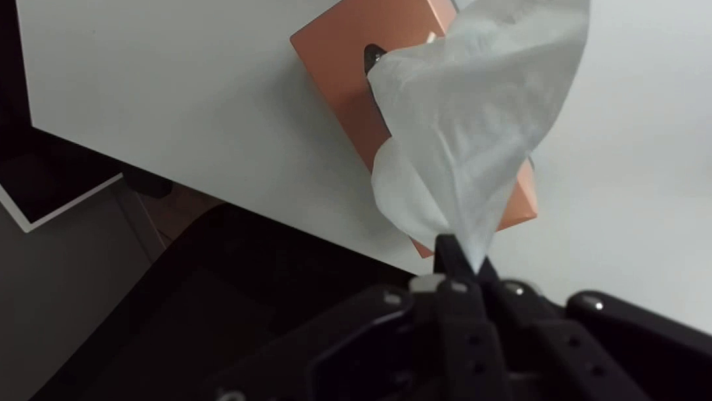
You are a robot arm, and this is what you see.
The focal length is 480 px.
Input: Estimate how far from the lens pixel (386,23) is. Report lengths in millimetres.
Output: around 378 millimetres
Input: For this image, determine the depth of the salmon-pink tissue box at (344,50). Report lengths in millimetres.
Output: around 397 millimetres
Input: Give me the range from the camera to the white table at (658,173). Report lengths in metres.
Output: around 0.486 metres
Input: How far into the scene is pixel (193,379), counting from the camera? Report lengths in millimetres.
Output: around 701 millimetres
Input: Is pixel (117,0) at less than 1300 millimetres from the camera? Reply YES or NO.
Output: YES
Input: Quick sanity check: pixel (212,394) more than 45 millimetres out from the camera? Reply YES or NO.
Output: YES
